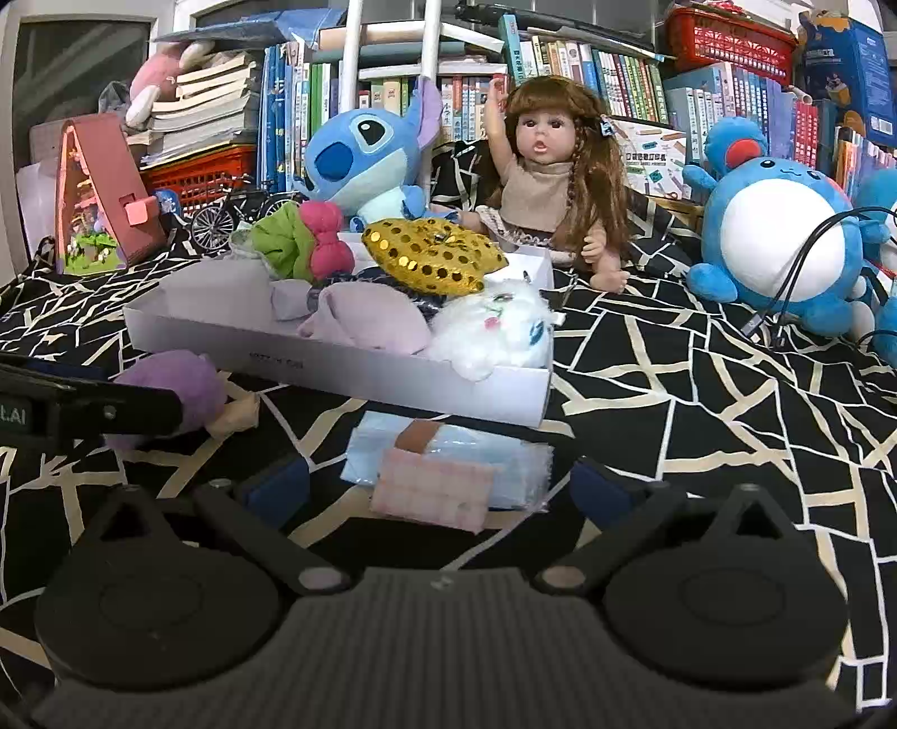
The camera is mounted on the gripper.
- sensor-to-box at x=269, y=347 distance (centimetres): 22.3
- approx. length of the pale pink cloth at x=419, y=487 (centimetres): 4.2
- distance camera to the pale pink cloth at x=419, y=487 (centimetres): 15.3
- the box at x=269, y=347 / the pale pink cloth at x=419, y=487 distance (centimetres): 12.6
